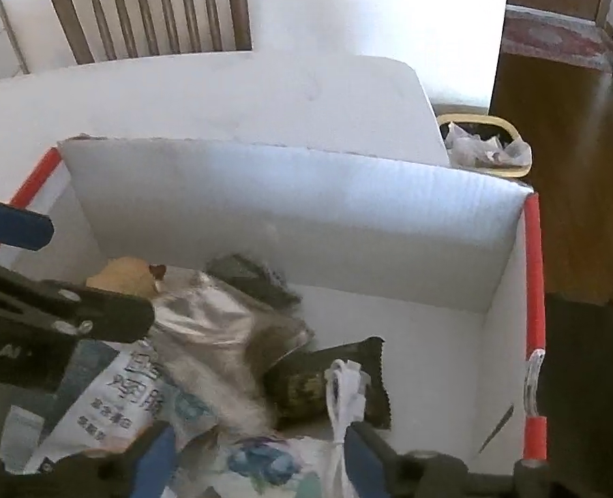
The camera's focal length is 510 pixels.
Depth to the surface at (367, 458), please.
Roughly 107 mm
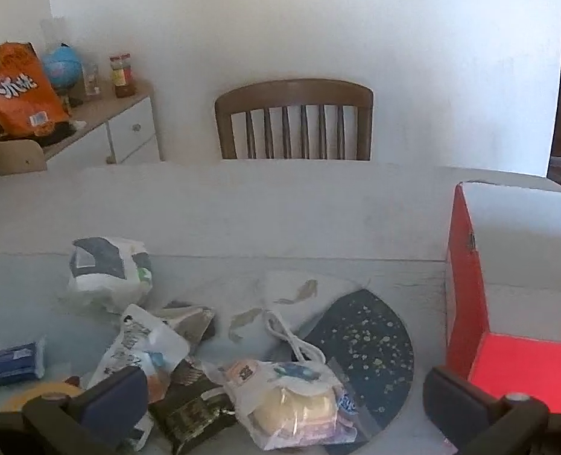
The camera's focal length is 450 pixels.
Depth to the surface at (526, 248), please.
Roughly 394 mm
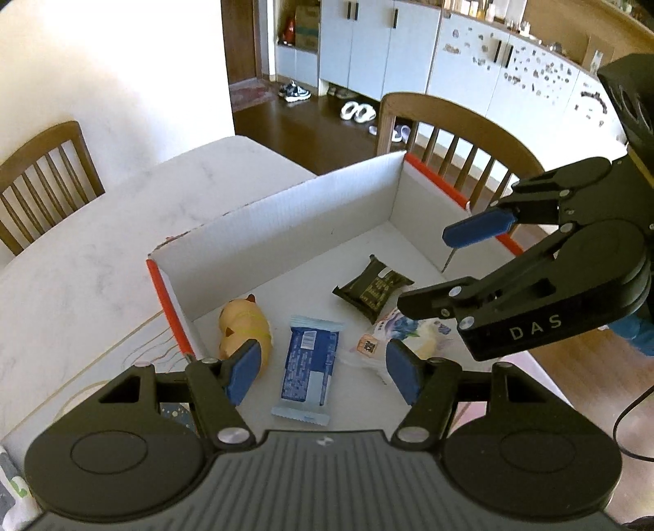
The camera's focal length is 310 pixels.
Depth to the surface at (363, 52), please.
Roughly 1718 mm
